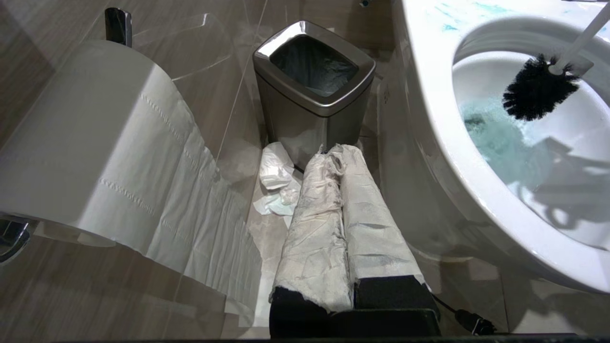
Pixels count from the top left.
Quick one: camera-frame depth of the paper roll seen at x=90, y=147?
That's 150 mm.
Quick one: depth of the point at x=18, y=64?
That's 186 mm.
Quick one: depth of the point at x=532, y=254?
That's 325 mm.
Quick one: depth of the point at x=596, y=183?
That's 476 mm.
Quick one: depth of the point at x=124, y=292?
That's 299 mm.
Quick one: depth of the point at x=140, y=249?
That's 181 mm.
